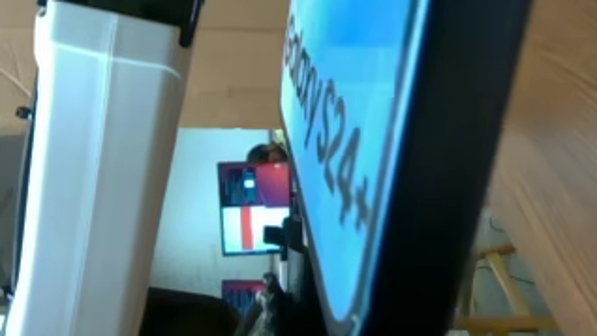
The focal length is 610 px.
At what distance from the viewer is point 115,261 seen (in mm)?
279

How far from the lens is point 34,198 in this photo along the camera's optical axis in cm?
26.3

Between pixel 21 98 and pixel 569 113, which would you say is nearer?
pixel 569 113

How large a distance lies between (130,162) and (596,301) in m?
0.479

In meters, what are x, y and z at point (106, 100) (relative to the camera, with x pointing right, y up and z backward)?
(-0.075, 0.027, -0.241)

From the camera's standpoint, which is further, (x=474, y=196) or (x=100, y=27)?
(x=100, y=27)

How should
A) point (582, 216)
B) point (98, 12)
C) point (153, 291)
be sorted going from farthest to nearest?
1. point (582, 216)
2. point (153, 291)
3. point (98, 12)

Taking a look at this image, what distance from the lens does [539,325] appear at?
6.815 feet

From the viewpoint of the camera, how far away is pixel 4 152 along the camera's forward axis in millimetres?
3680

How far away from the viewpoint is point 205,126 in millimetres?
838

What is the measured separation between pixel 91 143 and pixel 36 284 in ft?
0.249

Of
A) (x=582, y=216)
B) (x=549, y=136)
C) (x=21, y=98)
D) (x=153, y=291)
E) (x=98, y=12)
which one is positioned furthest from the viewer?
(x=21, y=98)

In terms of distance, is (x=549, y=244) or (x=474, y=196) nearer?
(x=474, y=196)

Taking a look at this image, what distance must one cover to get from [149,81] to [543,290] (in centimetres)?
57.2

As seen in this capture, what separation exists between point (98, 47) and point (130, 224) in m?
0.080

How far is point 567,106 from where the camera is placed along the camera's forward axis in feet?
1.937

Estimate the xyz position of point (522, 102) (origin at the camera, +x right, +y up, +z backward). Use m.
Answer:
(0.261, 0.076, -0.690)

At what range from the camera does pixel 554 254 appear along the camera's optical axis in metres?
0.643

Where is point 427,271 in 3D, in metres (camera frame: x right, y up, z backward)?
(0.010, -0.008, -0.049)

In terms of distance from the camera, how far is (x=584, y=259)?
0.581 metres

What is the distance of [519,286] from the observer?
2242mm

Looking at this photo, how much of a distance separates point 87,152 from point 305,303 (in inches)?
7.31

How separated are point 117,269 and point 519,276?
219.2cm
